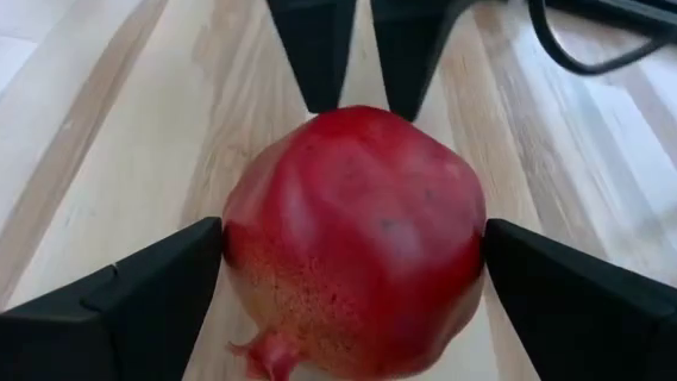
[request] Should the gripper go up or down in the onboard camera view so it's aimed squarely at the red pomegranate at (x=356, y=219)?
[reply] Up
